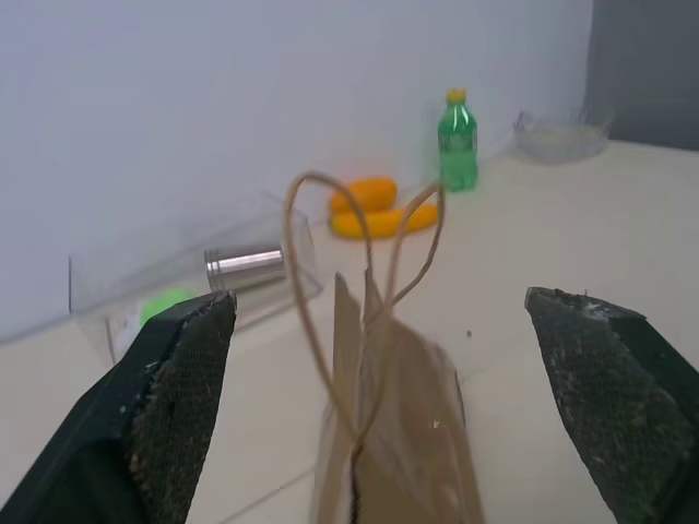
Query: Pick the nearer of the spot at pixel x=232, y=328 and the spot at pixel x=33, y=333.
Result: the spot at pixel x=232, y=328
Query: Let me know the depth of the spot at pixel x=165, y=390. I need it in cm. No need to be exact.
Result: 6cm
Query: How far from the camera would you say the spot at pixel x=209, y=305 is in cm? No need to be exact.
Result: 9cm
